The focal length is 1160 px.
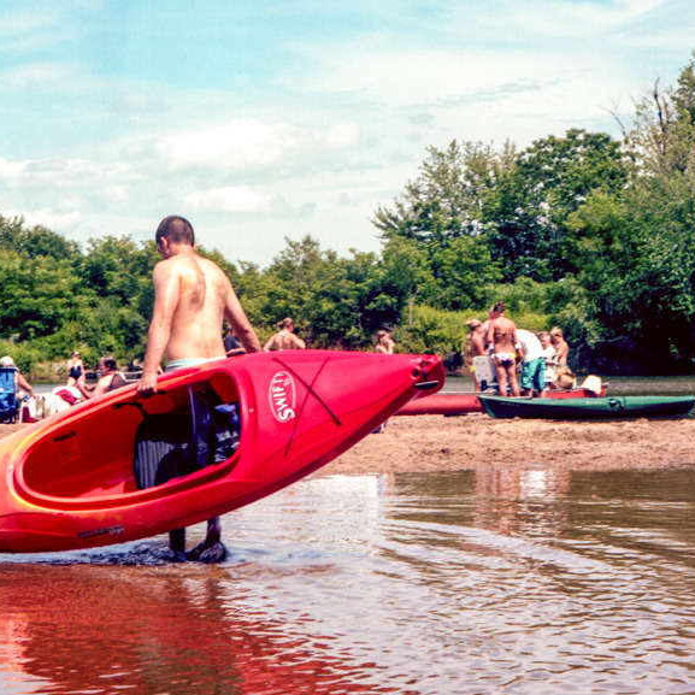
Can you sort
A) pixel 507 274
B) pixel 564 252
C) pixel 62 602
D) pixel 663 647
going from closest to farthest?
pixel 663 647 < pixel 62 602 < pixel 564 252 < pixel 507 274

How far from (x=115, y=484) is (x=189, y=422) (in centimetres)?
143

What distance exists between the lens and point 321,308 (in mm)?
62102

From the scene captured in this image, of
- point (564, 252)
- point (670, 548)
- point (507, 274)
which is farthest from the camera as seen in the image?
point (507, 274)

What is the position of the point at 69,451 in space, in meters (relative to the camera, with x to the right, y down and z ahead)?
(-2.08, 0.77, 8.72)

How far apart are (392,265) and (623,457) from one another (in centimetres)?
4785

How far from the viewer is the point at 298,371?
7496 millimetres

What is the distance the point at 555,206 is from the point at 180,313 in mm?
63358

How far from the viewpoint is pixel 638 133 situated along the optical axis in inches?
2151

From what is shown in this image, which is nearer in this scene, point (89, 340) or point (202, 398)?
point (202, 398)

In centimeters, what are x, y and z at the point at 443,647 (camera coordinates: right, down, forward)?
(45, 140, 556)

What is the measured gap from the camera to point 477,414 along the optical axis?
20739 millimetres

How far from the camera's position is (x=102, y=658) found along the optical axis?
5.50 m

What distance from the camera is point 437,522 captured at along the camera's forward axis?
9.43 m

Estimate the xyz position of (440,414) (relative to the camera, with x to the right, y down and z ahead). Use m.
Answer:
(1.67, 1.21, 21.17)

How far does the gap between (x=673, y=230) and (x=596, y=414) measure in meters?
30.3

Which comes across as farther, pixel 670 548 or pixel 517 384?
pixel 517 384

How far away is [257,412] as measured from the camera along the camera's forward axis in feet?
24.0

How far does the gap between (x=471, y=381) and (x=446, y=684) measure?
41311 millimetres

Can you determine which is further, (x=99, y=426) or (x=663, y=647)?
(x=99, y=426)

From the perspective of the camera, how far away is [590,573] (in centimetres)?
726

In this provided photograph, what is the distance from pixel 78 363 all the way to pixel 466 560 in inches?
552

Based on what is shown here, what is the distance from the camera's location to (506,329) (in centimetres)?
2034
